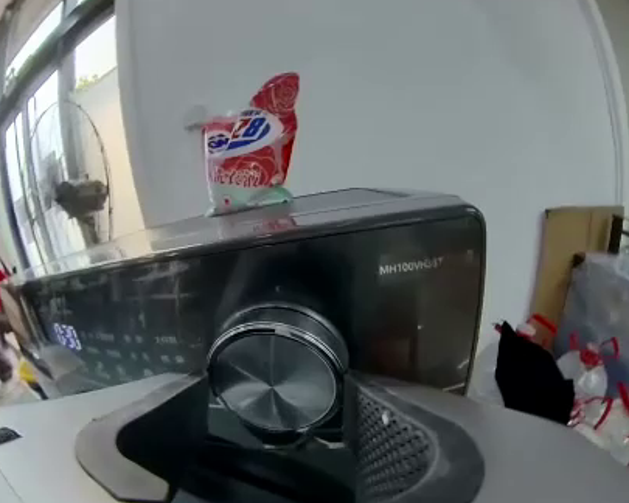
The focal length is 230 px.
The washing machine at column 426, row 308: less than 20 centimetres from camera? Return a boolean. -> True
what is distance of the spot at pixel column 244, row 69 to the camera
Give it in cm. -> 72.8 centimetres
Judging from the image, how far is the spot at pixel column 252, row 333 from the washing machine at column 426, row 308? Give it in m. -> 0.076 metres
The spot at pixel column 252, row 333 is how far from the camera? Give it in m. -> 0.085 metres
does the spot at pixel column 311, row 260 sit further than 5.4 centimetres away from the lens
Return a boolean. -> True
